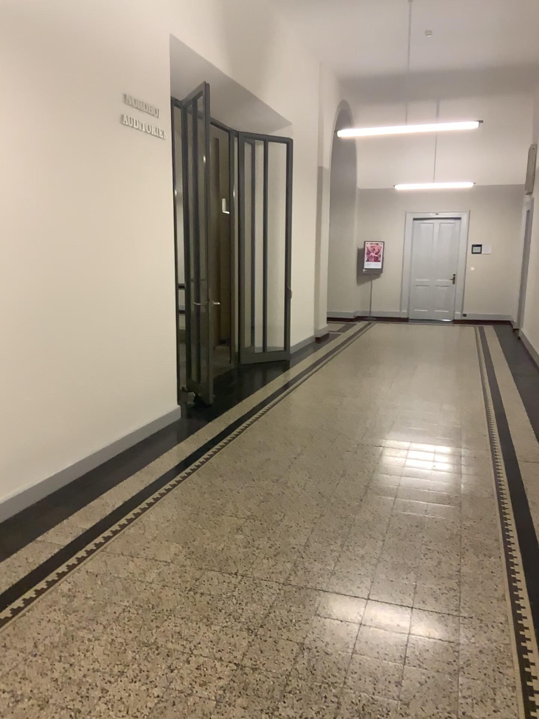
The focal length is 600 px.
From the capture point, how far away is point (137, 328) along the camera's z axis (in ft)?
15.8

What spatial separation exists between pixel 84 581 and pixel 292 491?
1.53 meters

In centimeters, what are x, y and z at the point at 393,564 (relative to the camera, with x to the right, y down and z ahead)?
(63, 108, 303)

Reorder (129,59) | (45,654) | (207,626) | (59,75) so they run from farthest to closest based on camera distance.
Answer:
(129,59)
(59,75)
(207,626)
(45,654)

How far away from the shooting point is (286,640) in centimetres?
243

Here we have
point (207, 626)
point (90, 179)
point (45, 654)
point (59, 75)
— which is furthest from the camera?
point (90, 179)

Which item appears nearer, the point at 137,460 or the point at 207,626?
the point at 207,626

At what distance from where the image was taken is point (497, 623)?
2.57 m

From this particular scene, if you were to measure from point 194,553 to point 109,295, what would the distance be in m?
2.09

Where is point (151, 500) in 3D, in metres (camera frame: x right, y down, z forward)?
(-0.74, 0.94, 3.80)

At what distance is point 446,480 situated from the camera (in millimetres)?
4125

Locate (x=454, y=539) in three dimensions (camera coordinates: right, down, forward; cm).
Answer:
(103, 103, 330)

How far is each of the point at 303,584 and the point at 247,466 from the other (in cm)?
162

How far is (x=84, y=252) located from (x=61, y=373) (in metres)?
0.84

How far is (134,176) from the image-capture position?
4.60 m

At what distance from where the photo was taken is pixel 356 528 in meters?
3.44

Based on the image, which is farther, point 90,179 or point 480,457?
point 480,457

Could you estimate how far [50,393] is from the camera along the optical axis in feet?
12.6

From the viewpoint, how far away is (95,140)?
13.5 ft

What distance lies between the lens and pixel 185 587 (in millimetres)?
2818

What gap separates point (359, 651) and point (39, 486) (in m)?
2.35

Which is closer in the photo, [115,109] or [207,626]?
[207,626]

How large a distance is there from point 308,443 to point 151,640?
2.63m
